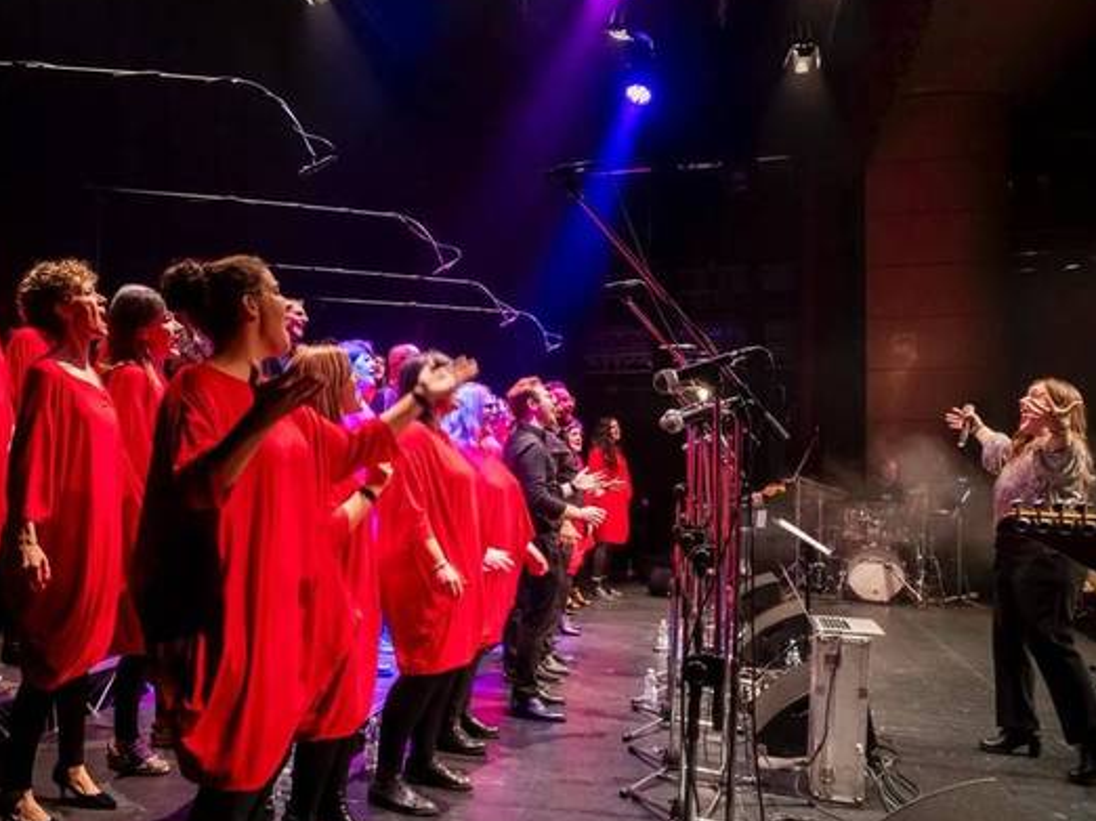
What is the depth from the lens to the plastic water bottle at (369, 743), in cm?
488.3
